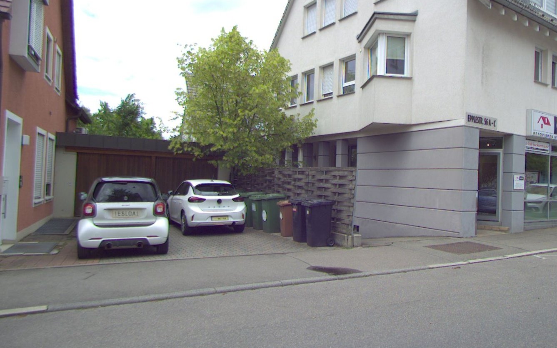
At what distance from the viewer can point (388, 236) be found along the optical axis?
1051 cm

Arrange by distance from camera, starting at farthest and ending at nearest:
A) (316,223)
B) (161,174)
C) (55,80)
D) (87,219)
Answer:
(161,174) > (55,80) > (316,223) > (87,219)

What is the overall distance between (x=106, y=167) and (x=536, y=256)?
43.8 ft

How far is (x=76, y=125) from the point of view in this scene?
55.7 ft

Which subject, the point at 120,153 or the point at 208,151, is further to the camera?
the point at 208,151

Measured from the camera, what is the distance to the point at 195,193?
1113 centimetres

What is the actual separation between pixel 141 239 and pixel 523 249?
8233 mm

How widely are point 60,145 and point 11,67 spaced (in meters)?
5.82

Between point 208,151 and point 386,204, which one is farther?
point 208,151

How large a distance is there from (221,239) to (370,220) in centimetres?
571

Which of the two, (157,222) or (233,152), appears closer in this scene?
(157,222)

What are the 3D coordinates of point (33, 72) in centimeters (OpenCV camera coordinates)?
(-615, -247, 1084)

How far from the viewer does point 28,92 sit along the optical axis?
10.4m

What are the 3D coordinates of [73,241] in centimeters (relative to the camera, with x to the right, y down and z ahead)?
(-457, 145, 960)

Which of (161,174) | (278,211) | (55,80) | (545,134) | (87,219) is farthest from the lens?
(161,174)

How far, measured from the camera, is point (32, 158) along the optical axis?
36.6 ft

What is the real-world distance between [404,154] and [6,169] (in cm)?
1025

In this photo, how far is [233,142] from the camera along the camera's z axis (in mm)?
13676

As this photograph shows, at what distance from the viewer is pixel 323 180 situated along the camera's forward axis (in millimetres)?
10392

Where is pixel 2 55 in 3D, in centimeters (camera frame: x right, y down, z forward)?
(-518, -216, 813)

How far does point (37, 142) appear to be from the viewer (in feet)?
39.7

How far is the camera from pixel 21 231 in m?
10.3

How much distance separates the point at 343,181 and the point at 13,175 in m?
7.32
